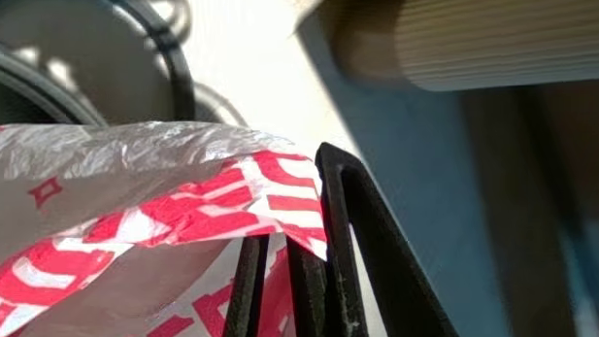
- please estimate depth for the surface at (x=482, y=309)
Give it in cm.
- The surface at (x=482, y=309) is at a depth of 113.3 cm.
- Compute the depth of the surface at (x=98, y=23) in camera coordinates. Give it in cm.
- The surface at (x=98, y=23) lies at roughly 63.1 cm from the camera.
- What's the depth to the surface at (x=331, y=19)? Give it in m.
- Along the camera's viewing axis, the surface at (x=331, y=19) is 0.862 m out.
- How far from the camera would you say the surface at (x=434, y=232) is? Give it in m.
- The distance from the camera to the surface at (x=434, y=232) is 1.037 m.
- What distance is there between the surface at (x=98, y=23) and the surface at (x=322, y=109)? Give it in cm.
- A straight line from the surface at (x=98, y=23) to the surface at (x=322, y=109) would be 33.3 cm long.
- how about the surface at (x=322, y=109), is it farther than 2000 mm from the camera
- No
